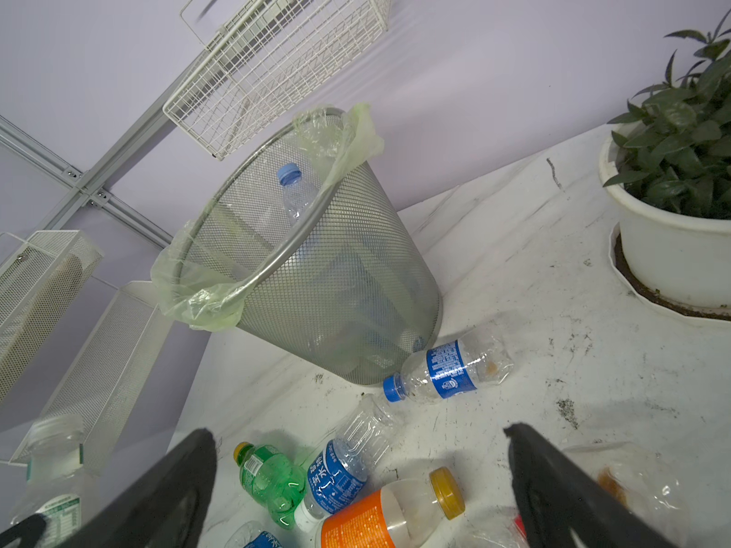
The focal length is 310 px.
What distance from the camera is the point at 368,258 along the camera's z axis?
313 mm

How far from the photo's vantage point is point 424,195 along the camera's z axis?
2.096 feet

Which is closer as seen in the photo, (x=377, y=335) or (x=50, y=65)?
(x=377, y=335)

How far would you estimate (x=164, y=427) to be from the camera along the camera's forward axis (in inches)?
27.47

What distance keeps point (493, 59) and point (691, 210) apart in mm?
327

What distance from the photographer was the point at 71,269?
0.517 m

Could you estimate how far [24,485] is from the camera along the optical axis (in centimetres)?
51.1

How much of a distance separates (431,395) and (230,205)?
1.188ft

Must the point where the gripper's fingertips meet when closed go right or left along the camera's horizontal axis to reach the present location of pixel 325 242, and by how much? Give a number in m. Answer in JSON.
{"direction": "left", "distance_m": 0.031}

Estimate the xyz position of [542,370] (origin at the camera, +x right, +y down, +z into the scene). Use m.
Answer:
(0.201, 0.102, 0.359)

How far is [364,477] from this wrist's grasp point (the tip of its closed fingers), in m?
0.336

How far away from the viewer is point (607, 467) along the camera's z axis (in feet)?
0.957

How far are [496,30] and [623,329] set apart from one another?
390mm

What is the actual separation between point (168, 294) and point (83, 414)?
0.479m

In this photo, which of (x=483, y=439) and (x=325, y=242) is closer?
(x=325, y=242)

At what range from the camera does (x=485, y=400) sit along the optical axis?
37.6 cm

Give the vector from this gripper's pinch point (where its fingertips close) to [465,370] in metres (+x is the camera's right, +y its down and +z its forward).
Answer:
(0.115, 0.053, 0.255)

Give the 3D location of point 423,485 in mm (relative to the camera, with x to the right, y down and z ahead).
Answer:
(61, 210, 336)

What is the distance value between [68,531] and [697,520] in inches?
22.31

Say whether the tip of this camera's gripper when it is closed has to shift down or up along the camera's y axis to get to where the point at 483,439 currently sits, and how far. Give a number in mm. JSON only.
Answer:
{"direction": "down", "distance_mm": 126}

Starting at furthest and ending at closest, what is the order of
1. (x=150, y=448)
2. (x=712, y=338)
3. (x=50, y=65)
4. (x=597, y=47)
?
(x=150, y=448) → (x=50, y=65) → (x=597, y=47) → (x=712, y=338)

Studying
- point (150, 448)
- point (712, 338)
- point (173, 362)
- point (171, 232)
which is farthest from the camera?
point (171, 232)

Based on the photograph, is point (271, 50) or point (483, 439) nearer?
point (483, 439)

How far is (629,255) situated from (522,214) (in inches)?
6.44

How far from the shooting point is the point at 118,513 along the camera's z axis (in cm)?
6.3

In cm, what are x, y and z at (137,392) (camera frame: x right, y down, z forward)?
(-42.9, 20.7, 57.2)

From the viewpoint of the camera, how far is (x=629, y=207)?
10.05 inches
